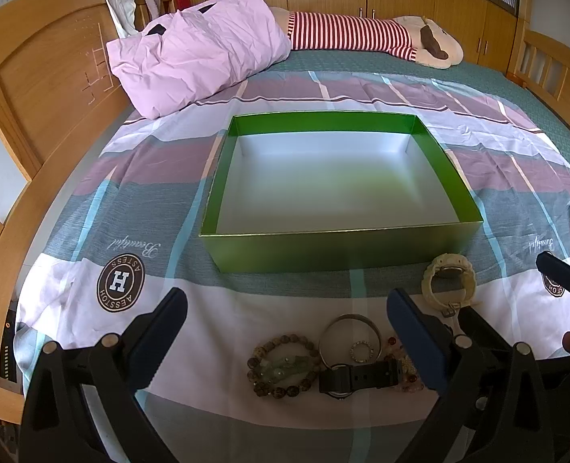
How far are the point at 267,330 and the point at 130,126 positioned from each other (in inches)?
23.54

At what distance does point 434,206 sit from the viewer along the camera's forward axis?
0.287 metres

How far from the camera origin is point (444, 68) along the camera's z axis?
0.680 meters

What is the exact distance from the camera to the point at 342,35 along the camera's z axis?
28.89 inches

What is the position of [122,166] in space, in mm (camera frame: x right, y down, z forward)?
(-302, -117, 376)

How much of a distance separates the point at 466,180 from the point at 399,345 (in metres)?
0.298

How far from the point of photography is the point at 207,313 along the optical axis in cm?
23.5

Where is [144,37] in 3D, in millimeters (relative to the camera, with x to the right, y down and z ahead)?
(-377, -508, 421)

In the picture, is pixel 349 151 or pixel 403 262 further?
pixel 349 151

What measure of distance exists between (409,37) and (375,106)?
0.645m

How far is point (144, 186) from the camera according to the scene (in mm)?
357

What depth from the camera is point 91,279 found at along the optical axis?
0.258 m

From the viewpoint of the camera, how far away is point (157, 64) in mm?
462

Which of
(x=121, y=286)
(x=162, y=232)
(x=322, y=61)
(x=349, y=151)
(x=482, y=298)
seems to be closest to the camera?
(x=482, y=298)

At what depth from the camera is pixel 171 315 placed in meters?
0.094

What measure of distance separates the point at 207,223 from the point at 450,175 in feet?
0.921

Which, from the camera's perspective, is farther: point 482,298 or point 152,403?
point 482,298

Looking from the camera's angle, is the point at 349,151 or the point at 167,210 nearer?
the point at 167,210

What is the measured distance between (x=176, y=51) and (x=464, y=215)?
685 mm

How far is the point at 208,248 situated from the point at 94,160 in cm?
47.1

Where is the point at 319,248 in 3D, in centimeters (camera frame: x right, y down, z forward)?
(3.0, 1.5, 21.8)

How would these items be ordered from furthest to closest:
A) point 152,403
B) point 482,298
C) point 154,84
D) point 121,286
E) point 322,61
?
point 322,61
point 154,84
point 121,286
point 482,298
point 152,403

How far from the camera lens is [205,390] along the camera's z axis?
0.188 meters
